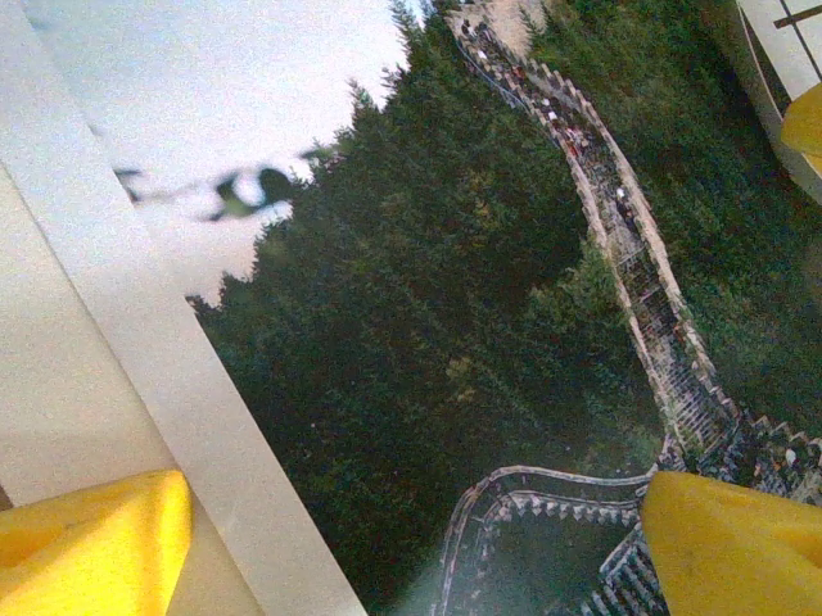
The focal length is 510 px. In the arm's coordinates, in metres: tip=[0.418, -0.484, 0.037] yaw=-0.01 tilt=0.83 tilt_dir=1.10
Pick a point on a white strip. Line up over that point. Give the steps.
White strip: at (55, 163)
Spot straight below the gripper: (375, 487)
Error right in the image: about -0.070 m
Error up in the image: about 0.062 m
Image right, in the arm's axes = (cos(yaw), sin(yaw)) = (cos(-0.01), sin(-0.01)) = (1.000, -0.010)
Image up, in the arm's axes = (-sin(yaw), cos(yaw)) = (0.010, 1.000)
Move = error right * image right + error up * image up = -0.070 * (1.000, -0.010) + 0.062 * (0.010, 1.000) = (-0.069, 0.063) m
New position = tip + move = (0.418, -0.484) + (-0.069, 0.063) = (0.349, -0.421) m
Length of the move = sqrt((-0.069)^2 + 0.063^2) = 0.093 m
Lined up to begin with (within 0.02 m)? 0.093 >= 0.02, so no
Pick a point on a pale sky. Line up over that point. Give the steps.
Pale sky: at (198, 89)
Spot straight below the gripper: (375, 487)
Error right in the image: about -0.046 m
Error up in the image: about 0.087 m
Image right, in the arm's axes = (cos(yaw), sin(yaw)) = (cos(-0.01), sin(-0.01)) = (1.000, -0.010)
Image up, in the arm's axes = (-sin(yaw), cos(yaw)) = (0.010, 1.000)
Move = error right * image right + error up * image up = -0.046 * (1.000, -0.010) + 0.087 * (0.010, 1.000) = (-0.045, 0.087) m
New position = tip + move = (0.418, -0.484) + (-0.045, 0.087) = (0.373, -0.397) m
Length of the move = sqrt((-0.045)^2 + 0.087^2) = 0.098 m
Lined up to begin with (within 0.02 m)? 0.098 >= 0.02, so no
